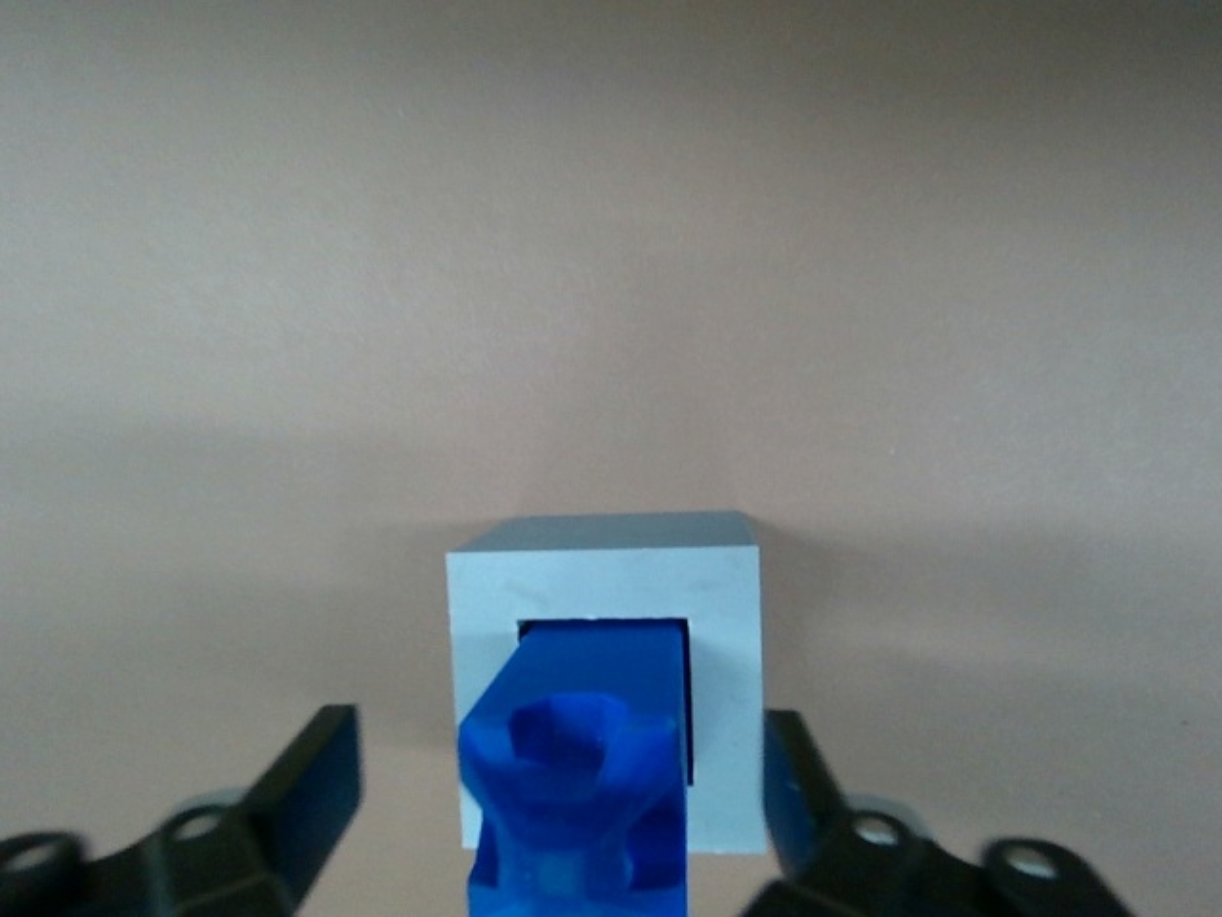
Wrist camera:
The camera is 28.2 cm above the table.
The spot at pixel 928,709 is 0.0 cm above the table.
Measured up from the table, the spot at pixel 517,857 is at 15.6 cm.
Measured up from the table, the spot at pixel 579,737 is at 13.0 cm.
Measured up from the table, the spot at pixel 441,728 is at 0.0 cm.
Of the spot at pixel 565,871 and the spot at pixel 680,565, the spot at pixel 680,565 is lower.
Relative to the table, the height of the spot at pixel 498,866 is 15.2 cm.
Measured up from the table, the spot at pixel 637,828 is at 14.7 cm.
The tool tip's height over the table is 13.2 cm.
